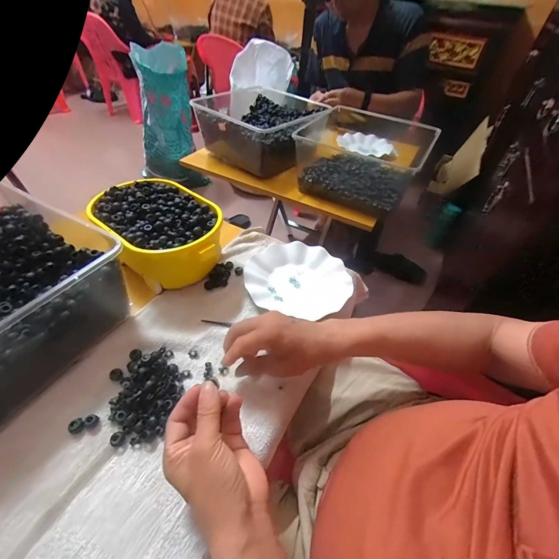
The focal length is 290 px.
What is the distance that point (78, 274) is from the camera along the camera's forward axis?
330 millimetres

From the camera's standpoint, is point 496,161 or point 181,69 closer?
point 496,161

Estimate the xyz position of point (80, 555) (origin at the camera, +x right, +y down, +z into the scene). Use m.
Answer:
(-0.187, 0.259, 0.272)

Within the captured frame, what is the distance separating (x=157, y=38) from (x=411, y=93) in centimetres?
191.8

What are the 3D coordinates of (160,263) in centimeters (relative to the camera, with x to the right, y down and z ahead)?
(-17.6, -2.4, 43.1)

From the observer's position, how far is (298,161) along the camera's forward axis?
0.777 meters

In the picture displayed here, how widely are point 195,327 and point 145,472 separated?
19.2 centimetres

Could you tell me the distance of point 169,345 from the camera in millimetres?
424

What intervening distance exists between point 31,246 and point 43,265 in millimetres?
33

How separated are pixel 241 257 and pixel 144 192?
0.681 feet

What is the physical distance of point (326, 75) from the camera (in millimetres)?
1261

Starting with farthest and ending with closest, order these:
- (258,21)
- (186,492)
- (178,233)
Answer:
(258,21) > (178,233) > (186,492)

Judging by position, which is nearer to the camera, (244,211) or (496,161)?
(496,161)

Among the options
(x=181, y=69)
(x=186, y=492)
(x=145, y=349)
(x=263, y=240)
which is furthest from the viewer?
(x=181, y=69)

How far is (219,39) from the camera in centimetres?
160.7

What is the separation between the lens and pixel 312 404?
1.597ft

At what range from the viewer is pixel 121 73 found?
2.126 meters

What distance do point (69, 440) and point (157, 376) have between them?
11.1cm

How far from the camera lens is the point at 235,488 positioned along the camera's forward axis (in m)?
0.244

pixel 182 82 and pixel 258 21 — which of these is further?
pixel 258 21

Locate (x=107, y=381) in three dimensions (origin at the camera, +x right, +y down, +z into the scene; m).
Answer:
(-0.227, 0.135, 0.385)

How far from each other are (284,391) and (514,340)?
11.19 inches

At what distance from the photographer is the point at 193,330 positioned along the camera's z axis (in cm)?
44.6
